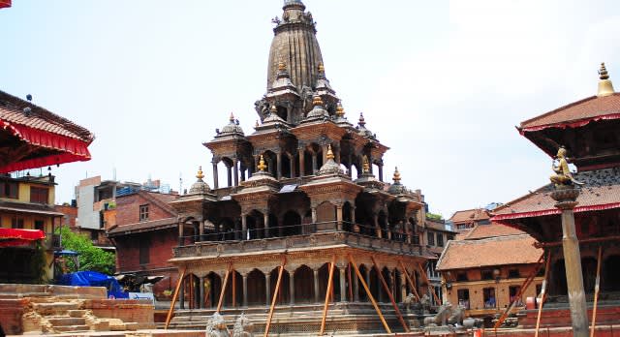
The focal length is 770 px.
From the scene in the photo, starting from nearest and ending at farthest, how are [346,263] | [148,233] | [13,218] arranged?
[346,263], [13,218], [148,233]

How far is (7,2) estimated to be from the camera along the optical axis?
13484 millimetres

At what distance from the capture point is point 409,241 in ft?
188

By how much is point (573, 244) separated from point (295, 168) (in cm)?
3506

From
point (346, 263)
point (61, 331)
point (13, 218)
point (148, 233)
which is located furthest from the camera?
point (148, 233)

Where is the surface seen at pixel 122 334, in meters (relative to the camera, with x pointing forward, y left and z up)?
(20.45, 4.97, -4.40)

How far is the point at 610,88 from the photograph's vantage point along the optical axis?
126 ft

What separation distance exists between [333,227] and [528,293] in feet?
87.0

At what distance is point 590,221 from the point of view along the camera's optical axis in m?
34.3

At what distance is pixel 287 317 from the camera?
46.6 metres

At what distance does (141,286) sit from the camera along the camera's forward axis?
6197 cm

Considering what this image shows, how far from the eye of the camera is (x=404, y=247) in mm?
52750

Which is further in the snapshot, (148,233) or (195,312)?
(148,233)

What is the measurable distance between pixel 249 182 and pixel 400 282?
1321 cm

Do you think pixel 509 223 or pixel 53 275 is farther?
pixel 53 275

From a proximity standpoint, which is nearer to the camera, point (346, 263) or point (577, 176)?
point (577, 176)

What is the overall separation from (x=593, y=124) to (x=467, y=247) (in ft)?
118

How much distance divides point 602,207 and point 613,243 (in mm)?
2826

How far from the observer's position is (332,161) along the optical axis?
158 feet

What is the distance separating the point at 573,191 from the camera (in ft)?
70.0

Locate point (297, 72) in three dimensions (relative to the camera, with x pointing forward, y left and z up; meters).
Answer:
(57.16, 0.90, 7.14)

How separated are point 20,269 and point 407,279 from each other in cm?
2654

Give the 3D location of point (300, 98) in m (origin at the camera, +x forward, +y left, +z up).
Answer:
(56.00, 0.67, 5.09)
